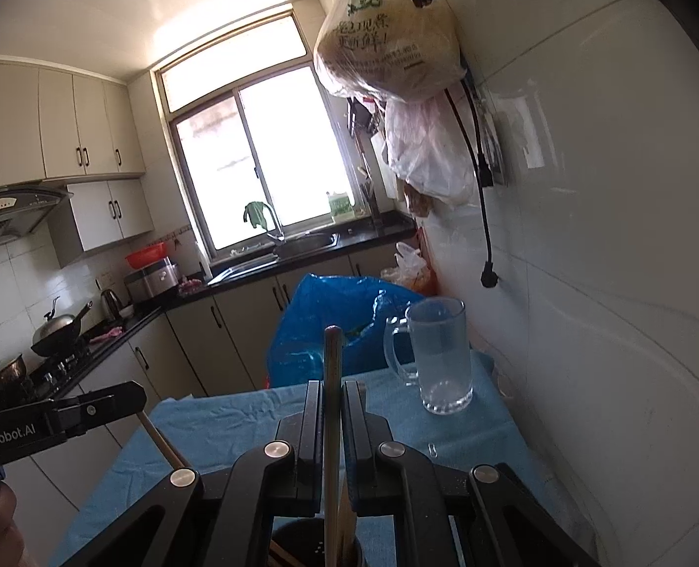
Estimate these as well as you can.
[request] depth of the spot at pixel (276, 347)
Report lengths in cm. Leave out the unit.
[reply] 73.0
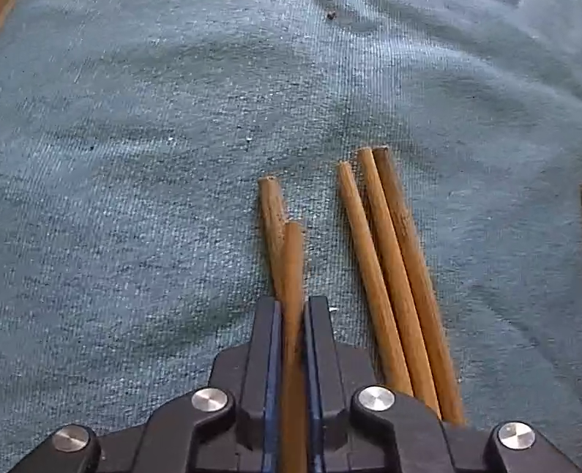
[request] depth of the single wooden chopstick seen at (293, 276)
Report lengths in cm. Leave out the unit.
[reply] 13.3
